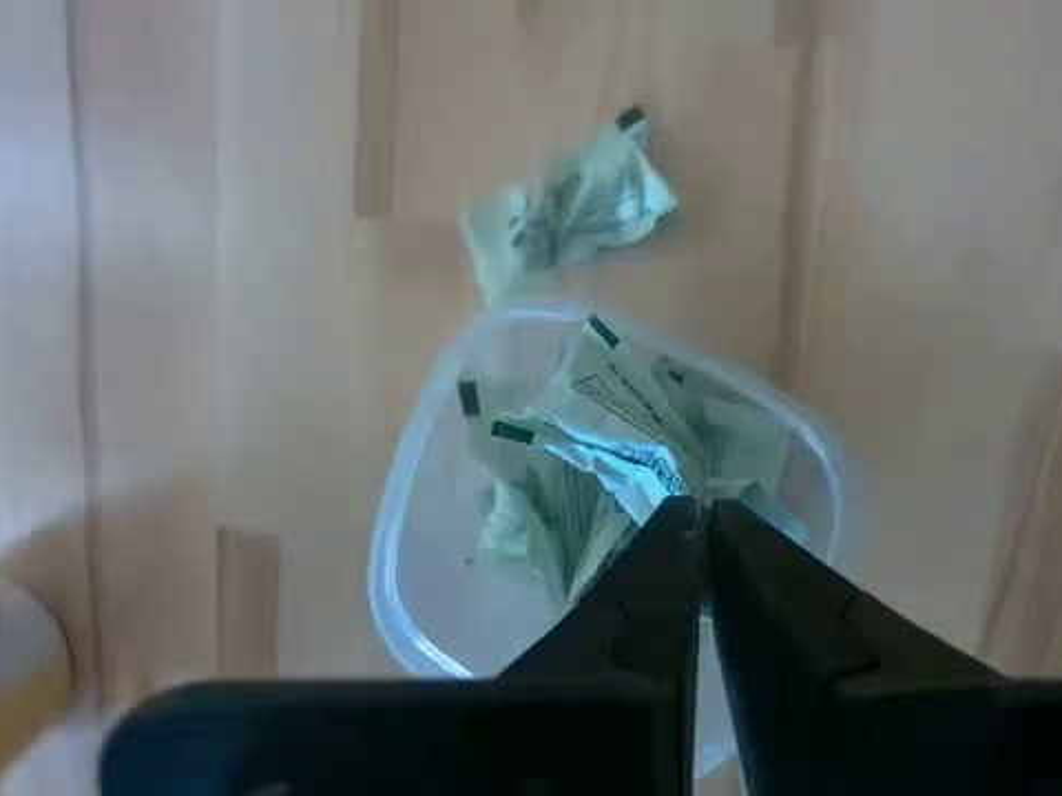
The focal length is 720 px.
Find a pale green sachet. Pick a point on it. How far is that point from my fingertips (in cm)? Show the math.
Where the fingertips would meet: pixel (705, 529), depth ≈ 11.0 cm
Pale green sachet: pixel (536, 228), depth ≈ 18.6 cm
Forward = object depth - fingertip depth = 18.6 - 11.0 = 7.6 cm
Right of the fingertips ≈ -3.7 cm
Down from the fingertips ≈ -6.5 cm
Straight-line distance = √(forward² + right² + down²) = √(7.6² + (-3.7)² + (-6.5)²) = 10.7 cm
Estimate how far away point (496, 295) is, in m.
0.191
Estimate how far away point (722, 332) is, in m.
0.180
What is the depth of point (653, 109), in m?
0.176
